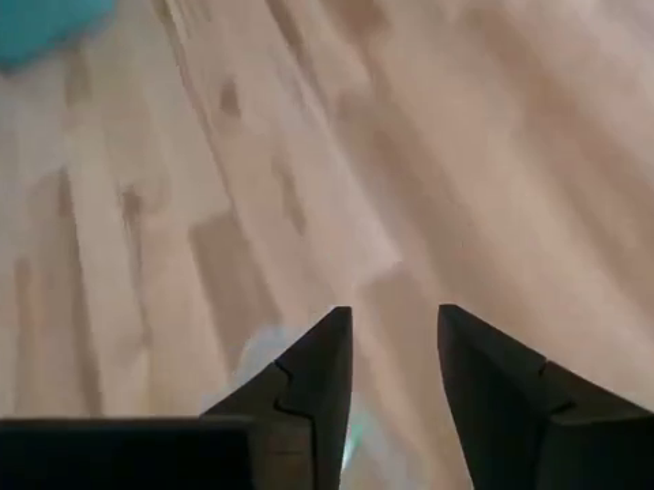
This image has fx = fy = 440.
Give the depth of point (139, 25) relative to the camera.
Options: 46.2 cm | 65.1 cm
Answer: 46.2 cm
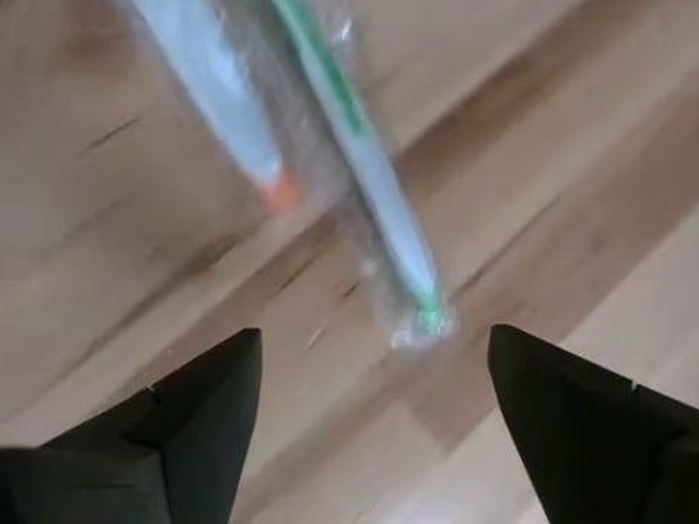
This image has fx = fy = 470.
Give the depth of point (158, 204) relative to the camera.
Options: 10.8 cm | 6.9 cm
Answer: 10.8 cm
